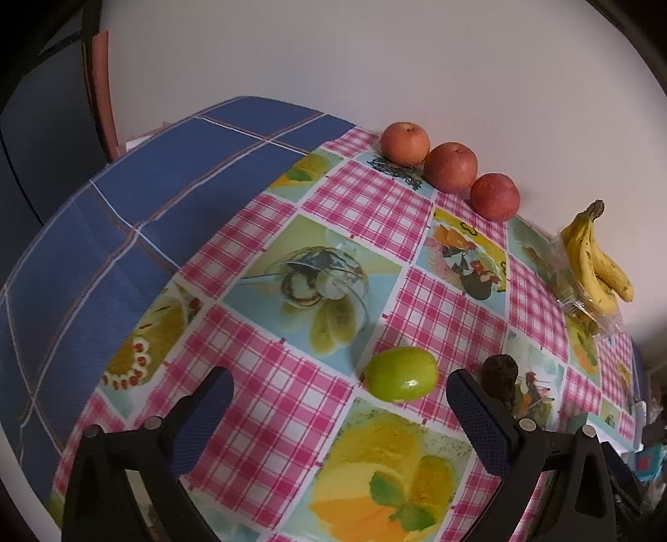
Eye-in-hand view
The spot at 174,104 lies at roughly 0.46 m from the camera.
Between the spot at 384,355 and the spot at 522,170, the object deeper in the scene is the spot at 522,170.
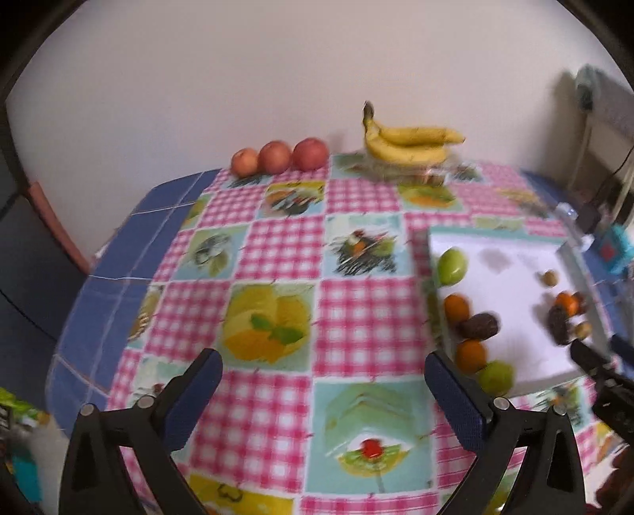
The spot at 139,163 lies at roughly 0.54 m from the camera.
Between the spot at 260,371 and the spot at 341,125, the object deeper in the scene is the spot at 341,125.
